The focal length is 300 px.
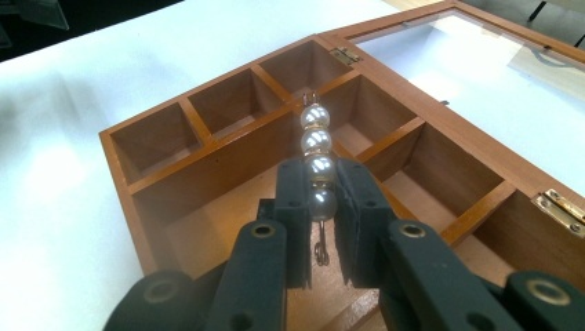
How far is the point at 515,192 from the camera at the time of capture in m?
0.161

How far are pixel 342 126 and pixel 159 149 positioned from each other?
0.154m

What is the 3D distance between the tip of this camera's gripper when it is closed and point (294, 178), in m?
0.024

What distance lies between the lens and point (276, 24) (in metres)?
0.374

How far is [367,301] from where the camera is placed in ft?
0.440

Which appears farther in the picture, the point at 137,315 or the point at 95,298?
the point at 95,298

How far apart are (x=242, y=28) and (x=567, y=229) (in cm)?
36.5

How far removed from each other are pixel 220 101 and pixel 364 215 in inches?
7.99

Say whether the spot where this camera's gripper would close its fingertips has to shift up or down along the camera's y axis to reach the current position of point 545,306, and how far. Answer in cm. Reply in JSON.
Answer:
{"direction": "down", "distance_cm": 1.8}

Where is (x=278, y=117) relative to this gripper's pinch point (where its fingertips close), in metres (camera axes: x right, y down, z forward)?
(-0.018, -0.039, 0.095)

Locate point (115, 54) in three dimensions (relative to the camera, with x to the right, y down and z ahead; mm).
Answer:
(-219, -137, 368)

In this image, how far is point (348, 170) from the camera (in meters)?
0.094

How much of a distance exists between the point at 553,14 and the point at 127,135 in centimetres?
204.8

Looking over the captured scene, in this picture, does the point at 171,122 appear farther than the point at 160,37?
No

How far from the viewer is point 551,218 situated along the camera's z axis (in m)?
0.151

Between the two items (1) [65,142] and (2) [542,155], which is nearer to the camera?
(2) [542,155]

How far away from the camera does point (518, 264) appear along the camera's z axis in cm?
18.0

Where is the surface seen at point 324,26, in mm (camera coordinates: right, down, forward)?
(40, -167, 360)

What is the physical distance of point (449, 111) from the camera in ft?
0.664

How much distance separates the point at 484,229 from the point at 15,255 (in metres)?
0.326

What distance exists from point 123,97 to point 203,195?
17.8 cm

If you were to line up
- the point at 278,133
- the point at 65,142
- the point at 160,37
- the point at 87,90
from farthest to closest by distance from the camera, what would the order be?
the point at 160,37, the point at 87,90, the point at 65,142, the point at 278,133

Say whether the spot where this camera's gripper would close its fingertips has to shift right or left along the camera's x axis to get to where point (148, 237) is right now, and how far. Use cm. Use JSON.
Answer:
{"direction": "left", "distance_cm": 8.8}

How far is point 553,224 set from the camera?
151mm

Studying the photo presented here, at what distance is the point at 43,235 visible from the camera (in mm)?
226

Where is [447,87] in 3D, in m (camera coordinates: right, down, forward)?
(0.145, -0.072, 0.279)

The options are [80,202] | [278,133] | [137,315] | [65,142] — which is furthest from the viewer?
[65,142]
